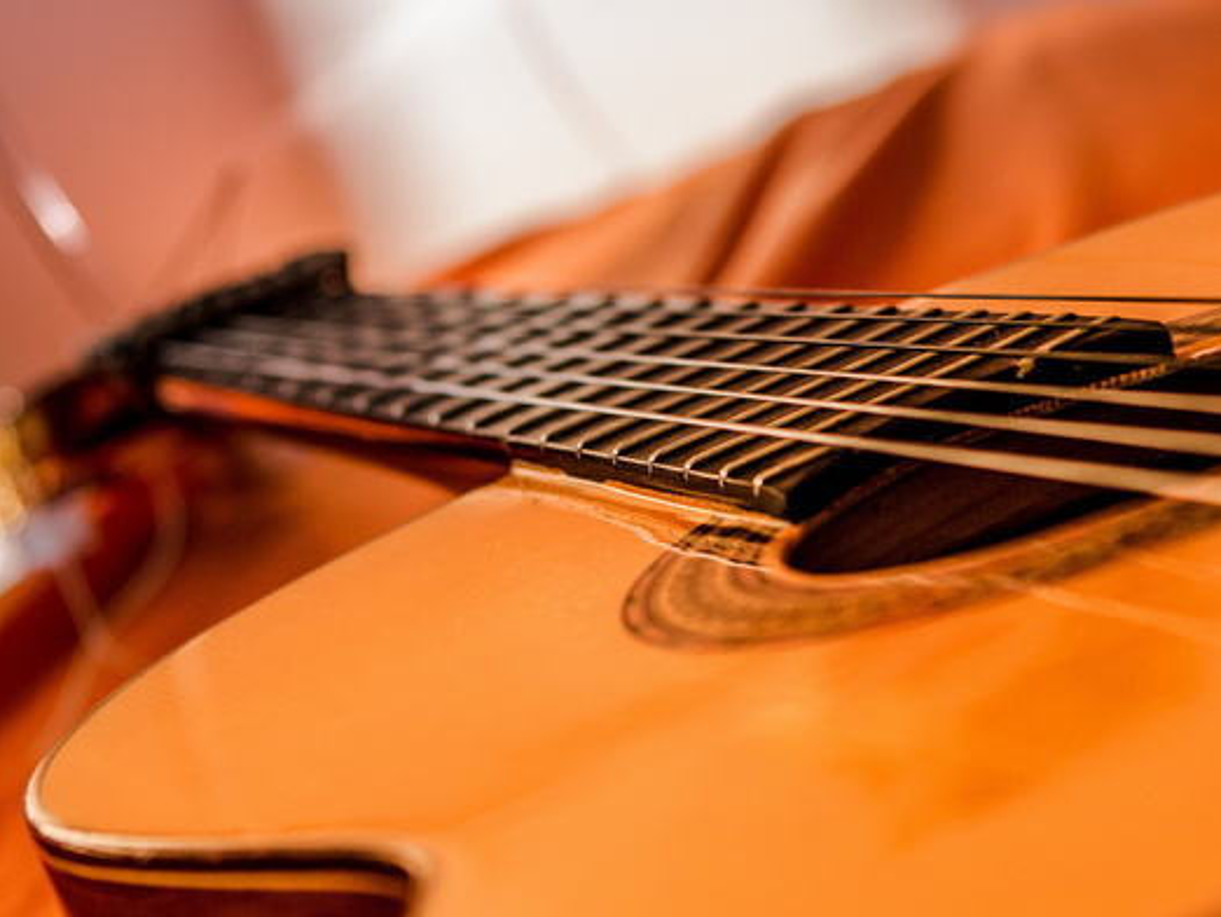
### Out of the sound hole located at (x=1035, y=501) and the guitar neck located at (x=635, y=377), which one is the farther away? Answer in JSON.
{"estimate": "guitar neck"}

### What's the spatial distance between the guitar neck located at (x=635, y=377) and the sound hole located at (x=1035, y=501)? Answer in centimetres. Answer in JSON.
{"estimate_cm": 8.8}

